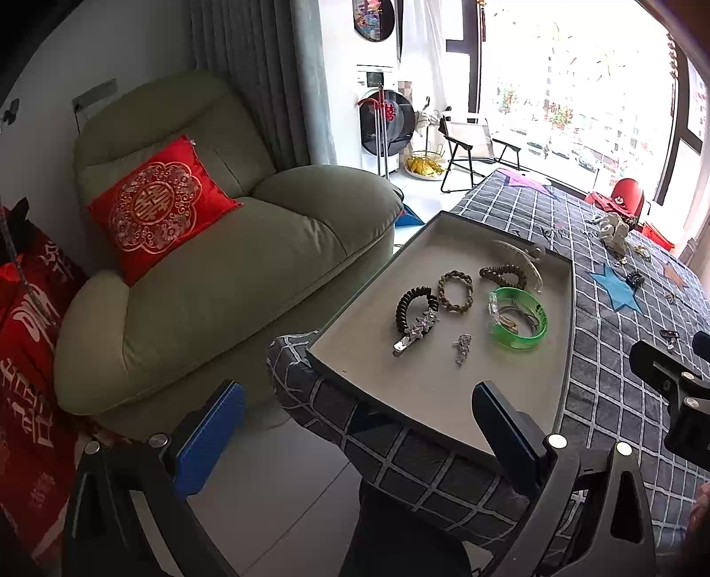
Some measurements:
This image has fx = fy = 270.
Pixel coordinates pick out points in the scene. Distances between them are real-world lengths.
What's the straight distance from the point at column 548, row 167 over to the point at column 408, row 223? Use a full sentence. Taking depth into account, the point at column 548, row 167 and the point at column 408, row 223 are 1468 millimetres apart.
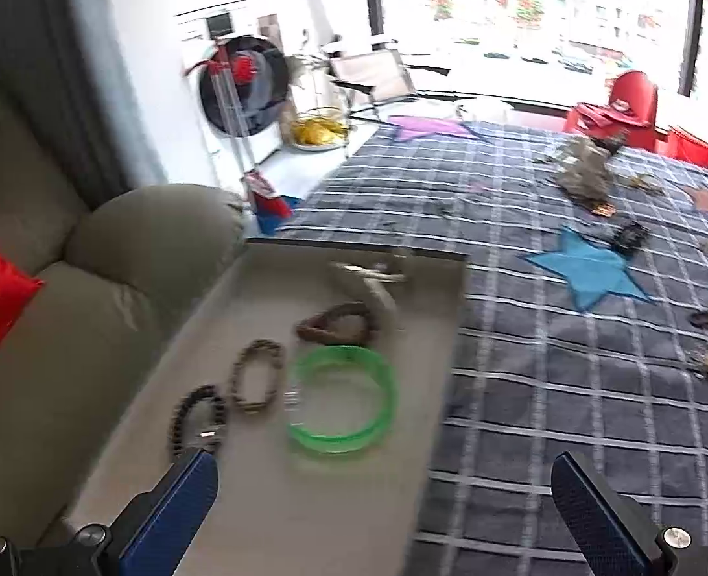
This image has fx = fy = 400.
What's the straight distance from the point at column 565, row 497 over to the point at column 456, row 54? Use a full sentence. Taking depth into account, the point at column 565, row 497 and the point at column 456, row 54 are 2348 millimetres apart.
